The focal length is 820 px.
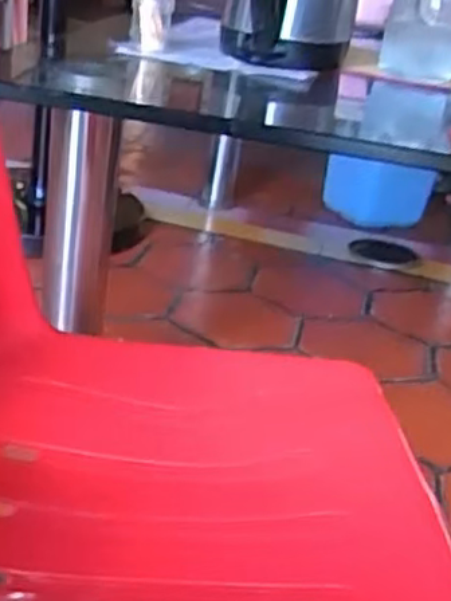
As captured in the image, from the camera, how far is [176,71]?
963mm

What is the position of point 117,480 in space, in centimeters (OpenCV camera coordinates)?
(-6.3, 10.7, 47.3)

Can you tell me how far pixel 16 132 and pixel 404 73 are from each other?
1.28 meters

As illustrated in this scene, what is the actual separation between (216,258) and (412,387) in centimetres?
52.1

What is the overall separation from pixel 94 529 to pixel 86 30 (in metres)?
1.27

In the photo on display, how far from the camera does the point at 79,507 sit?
44.7cm

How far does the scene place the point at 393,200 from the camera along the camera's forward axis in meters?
2.21

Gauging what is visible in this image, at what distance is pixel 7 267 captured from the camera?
52.7 centimetres

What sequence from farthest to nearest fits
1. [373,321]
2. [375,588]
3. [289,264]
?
[289,264] → [373,321] → [375,588]

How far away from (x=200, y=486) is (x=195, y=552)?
0.181 ft

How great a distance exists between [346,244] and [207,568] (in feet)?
4.92

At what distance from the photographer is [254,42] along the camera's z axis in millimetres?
996

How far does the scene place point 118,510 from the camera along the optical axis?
451mm

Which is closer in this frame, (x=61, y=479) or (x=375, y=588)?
(x=375, y=588)

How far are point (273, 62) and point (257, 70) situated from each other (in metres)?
0.03

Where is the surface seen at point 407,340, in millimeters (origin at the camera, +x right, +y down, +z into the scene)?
(312, 75, 1488)

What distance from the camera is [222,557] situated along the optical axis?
0.42 m

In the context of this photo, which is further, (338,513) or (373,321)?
(373,321)

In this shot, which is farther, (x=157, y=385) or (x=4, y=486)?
(x=157, y=385)

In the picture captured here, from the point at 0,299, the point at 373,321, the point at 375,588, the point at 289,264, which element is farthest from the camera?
the point at 289,264

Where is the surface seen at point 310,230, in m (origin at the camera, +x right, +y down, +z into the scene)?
(0.185, -0.151, 1.923)

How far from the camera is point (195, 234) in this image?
1.81m

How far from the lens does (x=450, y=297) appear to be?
1.70 meters
